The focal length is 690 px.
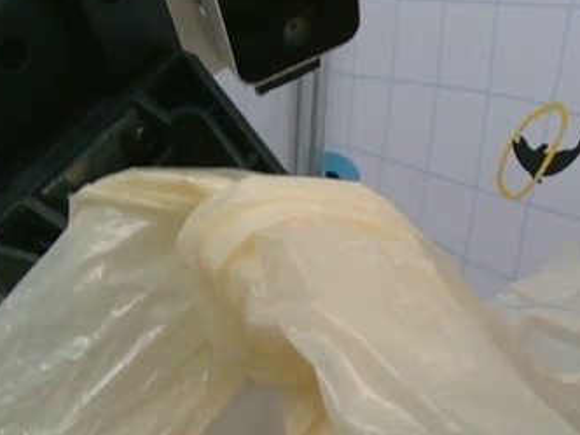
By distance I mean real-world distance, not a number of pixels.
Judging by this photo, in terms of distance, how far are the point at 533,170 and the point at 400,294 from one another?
0.596m

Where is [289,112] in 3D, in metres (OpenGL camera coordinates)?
(0.002, 0.131, -0.899)

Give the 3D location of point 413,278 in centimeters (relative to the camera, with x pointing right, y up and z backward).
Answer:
(1.9, -0.9, -10.4)

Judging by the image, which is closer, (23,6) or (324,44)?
(23,6)

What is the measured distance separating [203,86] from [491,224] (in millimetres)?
583

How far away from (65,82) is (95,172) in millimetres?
20

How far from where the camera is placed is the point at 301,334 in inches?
3.82

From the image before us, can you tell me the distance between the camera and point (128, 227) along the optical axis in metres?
0.125

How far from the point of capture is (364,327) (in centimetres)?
9.5

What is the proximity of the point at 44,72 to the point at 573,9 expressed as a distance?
1.856ft

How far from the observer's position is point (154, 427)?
0.120 m

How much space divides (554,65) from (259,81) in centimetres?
49.6

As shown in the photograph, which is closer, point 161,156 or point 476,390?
point 476,390

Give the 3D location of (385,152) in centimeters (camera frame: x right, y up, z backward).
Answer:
(11.4, 7.6, -81.8)

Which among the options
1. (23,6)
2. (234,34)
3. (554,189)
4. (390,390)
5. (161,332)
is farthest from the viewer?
(554,189)

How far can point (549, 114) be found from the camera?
63.1cm

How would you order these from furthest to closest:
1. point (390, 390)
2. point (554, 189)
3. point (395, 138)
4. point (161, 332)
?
point (395, 138) > point (554, 189) > point (161, 332) > point (390, 390)

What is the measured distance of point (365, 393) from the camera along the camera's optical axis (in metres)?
0.089

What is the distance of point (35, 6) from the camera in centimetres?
14.6

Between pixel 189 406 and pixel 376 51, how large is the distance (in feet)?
2.417

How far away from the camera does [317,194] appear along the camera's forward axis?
0.376ft

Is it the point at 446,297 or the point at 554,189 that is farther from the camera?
the point at 554,189

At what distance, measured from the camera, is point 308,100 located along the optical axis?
886 millimetres
